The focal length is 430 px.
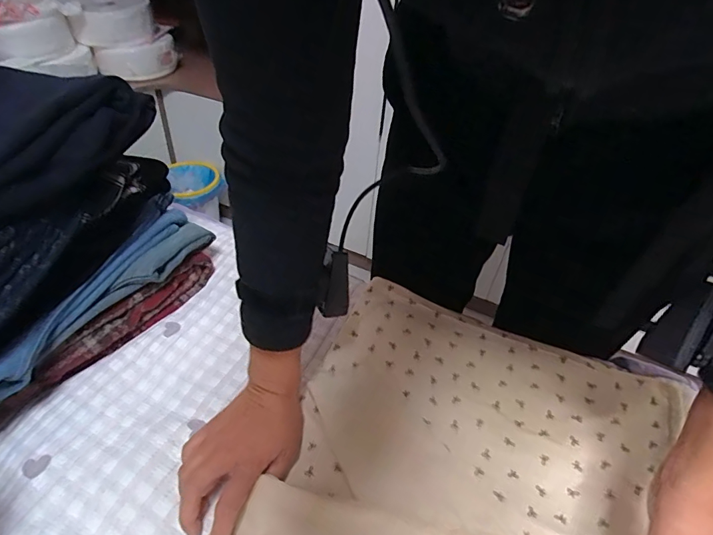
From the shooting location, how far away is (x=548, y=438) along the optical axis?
1.532 ft

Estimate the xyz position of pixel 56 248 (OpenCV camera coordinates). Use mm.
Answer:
(-307, -19, 422)

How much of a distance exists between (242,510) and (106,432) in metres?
0.18

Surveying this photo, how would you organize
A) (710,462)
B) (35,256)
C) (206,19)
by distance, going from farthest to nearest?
1. (35,256)
2. (710,462)
3. (206,19)

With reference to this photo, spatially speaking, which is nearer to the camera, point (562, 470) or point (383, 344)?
point (562, 470)

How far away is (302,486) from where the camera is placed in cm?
42.3

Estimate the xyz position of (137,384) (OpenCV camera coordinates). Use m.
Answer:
(-0.254, 0.135, 0.491)

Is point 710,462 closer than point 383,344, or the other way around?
point 710,462

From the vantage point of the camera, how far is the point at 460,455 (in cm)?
44.8

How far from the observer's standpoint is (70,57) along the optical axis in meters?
1.21

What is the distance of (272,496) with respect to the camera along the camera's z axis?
396mm

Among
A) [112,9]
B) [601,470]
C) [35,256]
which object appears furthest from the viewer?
[112,9]

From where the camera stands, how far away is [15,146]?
377 mm

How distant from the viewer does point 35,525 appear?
378 millimetres

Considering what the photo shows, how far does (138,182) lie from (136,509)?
13.63 inches

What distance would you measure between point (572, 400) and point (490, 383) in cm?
8.8

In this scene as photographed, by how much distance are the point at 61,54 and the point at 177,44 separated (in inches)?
14.38

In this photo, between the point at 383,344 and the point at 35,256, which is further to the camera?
the point at 383,344

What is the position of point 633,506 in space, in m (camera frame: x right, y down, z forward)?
(0.256, 0.220, 0.423)

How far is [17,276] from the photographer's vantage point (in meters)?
0.39

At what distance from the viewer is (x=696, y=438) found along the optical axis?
31.0cm

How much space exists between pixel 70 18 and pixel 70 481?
4.350 ft

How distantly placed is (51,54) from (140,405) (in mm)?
1203
